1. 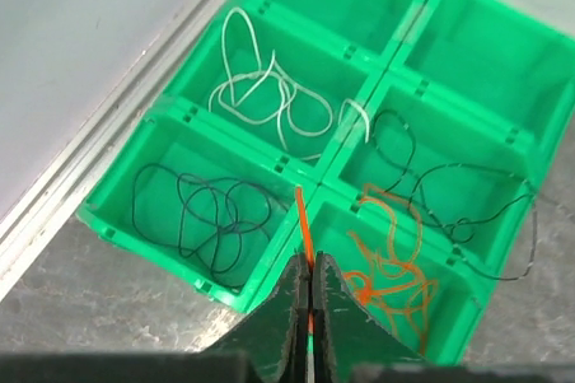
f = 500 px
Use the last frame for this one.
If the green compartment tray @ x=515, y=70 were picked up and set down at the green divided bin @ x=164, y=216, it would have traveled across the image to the left.
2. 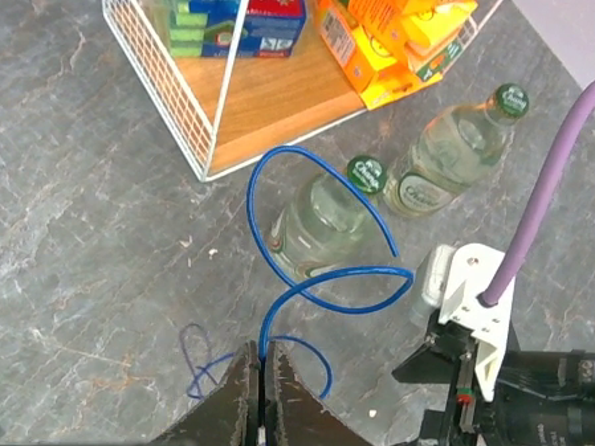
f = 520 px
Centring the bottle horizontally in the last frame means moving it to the left.
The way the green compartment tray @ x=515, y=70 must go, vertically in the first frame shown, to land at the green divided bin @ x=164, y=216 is down.
